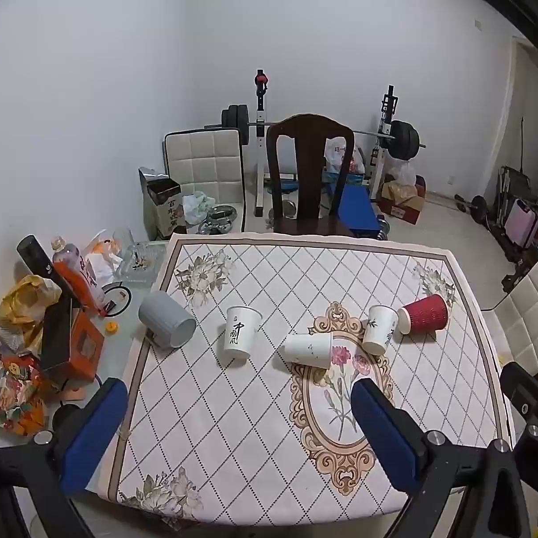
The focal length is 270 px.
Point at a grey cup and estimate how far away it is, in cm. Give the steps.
Pixel: (167, 320)
Edges: (141, 303), (187, 341)
Apparent span = sqrt((187 - 141)^2 + (341 - 303)^2) = 60 px
True span: about 12.5 cm
Depth = focal length * true span / apparent span = 270 * 12.5 / 60 = 56.2 cm
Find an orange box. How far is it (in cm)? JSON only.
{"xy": [83, 349], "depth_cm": 49.7}
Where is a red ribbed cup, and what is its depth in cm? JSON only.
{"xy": [424, 313], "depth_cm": 48.9}
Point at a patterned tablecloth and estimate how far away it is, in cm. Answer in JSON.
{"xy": [235, 434], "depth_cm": 44.4}
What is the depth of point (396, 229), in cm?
187.8
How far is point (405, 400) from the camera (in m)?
0.446
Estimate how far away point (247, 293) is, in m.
0.638
